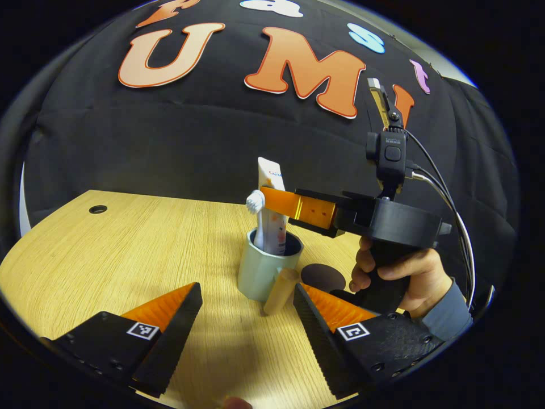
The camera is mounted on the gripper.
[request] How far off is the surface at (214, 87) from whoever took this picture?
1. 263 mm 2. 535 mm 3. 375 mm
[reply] 3. 375 mm
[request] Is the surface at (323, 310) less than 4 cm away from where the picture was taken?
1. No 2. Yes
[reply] 1. No
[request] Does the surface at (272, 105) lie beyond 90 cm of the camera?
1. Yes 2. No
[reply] 2. No
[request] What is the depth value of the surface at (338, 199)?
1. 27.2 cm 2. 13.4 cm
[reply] 2. 13.4 cm
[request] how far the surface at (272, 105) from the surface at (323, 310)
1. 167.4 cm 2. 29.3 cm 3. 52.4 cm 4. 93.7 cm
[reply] 3. 52.4 cm
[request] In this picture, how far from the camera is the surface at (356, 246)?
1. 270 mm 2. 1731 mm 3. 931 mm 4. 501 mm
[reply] 4. 501 mm
